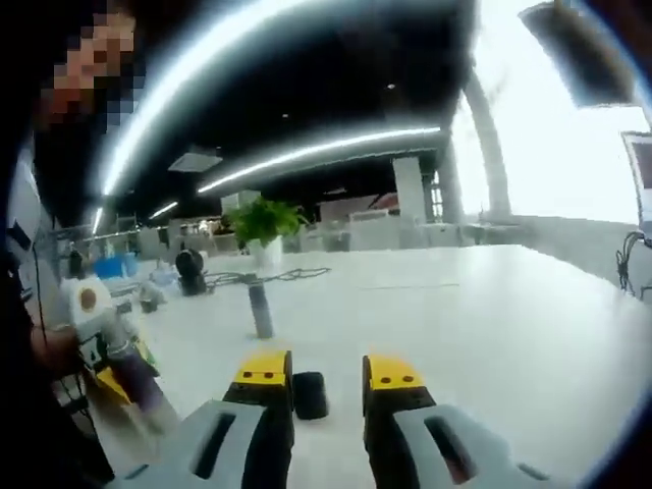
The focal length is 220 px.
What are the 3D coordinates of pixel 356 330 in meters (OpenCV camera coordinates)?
(0.030, 0.121, 0.315)

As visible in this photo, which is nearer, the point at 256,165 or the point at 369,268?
the point at 369,268

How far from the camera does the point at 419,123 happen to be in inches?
128.72

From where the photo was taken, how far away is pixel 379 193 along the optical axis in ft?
16.371

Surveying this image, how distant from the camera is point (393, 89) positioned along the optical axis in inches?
89.47

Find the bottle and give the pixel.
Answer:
[136,375]

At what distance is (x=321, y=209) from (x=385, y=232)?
383.0 centimetres

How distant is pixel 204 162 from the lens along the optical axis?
3236 millimetres

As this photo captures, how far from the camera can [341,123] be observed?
318.4 centimetres

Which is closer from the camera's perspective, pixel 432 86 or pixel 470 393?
pixel 470 393

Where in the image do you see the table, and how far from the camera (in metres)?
(489, 316), 0.274 metres

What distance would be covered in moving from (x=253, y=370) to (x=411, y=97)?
139.03 inches

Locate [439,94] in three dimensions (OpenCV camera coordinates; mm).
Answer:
(1532, -2342, 2299)

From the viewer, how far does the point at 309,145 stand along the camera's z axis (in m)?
3.740

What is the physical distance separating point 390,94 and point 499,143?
1.701 metres

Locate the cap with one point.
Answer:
(310, 395)

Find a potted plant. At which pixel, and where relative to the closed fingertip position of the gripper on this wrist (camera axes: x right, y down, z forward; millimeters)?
(262, 226), offset (-326, -162, 750)

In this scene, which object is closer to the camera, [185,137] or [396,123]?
[185,137]

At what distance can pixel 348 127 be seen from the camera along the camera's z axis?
335.6cm

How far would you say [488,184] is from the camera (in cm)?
204.8

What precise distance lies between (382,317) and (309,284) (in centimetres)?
29.9
